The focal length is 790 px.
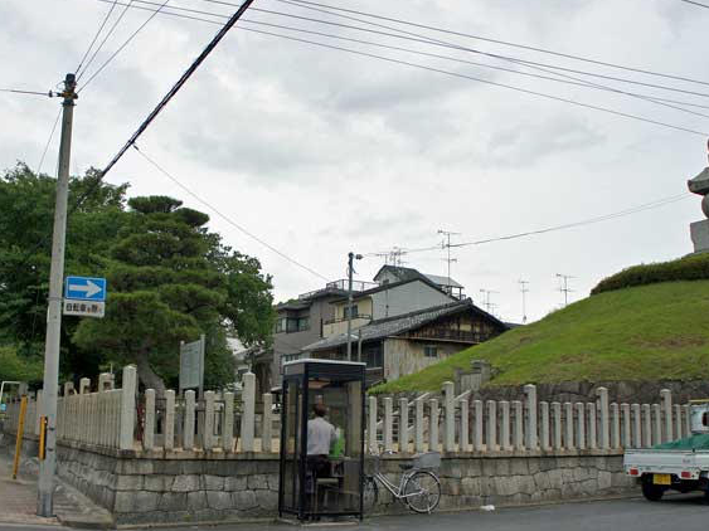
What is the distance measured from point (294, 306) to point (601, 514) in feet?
166

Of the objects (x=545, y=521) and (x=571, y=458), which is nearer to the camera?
(x=545, y=521)

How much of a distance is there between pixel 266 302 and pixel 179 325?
26.8 ft

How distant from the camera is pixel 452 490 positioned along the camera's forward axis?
582 inches

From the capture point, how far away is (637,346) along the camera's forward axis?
2616 centimetres

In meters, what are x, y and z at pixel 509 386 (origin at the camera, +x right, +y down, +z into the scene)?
(4.83, 3.82, 25.13)

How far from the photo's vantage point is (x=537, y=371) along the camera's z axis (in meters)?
25.8

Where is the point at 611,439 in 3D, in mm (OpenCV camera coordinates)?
(5812, 3968, 18335)

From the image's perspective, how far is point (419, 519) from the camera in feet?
43.5

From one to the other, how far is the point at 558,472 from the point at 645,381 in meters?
7.41

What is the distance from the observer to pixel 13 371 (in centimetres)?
4634

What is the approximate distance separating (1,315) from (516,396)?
1673cm

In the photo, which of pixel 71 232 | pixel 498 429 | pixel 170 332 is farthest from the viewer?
pixel 71 232

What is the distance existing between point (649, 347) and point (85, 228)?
18698 mm

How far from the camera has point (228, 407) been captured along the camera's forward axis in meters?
12.2

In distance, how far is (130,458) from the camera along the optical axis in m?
11.4

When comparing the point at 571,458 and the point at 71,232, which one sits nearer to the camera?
the point at 571,458

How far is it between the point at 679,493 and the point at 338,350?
34.9 m

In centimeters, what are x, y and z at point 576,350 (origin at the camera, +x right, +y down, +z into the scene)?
(749, 290, 2738)

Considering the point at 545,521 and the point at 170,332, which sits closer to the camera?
the point at 545,521

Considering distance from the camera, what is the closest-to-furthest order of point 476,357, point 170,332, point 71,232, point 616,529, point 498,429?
1. point 616,529
2. point 498,429
3. point 170,332
4. point 71,232
5. point 476,357

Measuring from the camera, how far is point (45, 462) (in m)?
12.1

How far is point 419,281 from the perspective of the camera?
2424 inches
